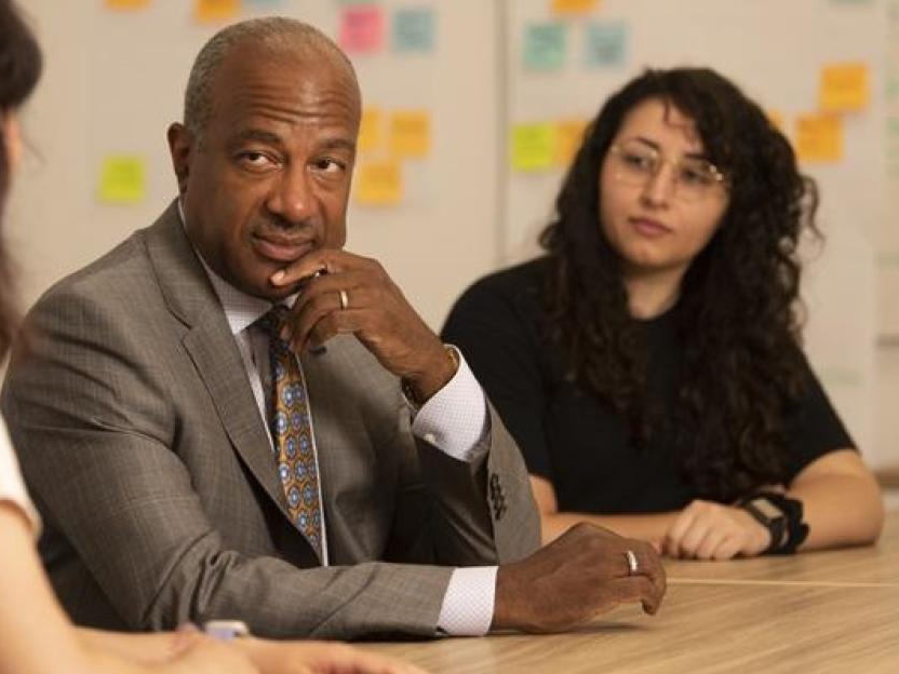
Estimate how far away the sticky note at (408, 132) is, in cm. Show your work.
Opposite edges: (410, 110), (410, 159)
Physical span ≈ 12.3 cm
Apparent span = 159 − 110 = 49 px
Focal length ≈ 1900 px
Depth = focal length × physical span / apparent span = 1900 × 12.3 / 49 = 476.9 cm
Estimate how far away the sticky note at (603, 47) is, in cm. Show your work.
Opposite edges: (606, 21), (606, 67)
Physical span ≈ 11.3 cm
Apparent span = 67 − 21 = 46 px
Depth = focal length × physical span / apparent span = 1900 × 11.3 / 46 = 466.7 cm
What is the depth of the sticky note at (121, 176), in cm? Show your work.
Opposite edges: (121, 154), (121, 205)
Physical span ≈ 13.1 cm
Apparent span = 205 − 154 = 51 px
Depth = focal length × physical span / apparent span = 1900 × 13.1 / 51 = 488.0 cm
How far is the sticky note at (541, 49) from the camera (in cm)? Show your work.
Opposite edges: (544, 22), (544, 72)
Physical span ≈ 12.3 cm
Apparent span = 72 − 22 = 50 px
Depth = focal length × physical span / apparent span = 1900 × 12.3 / 50 = 467.4 cm
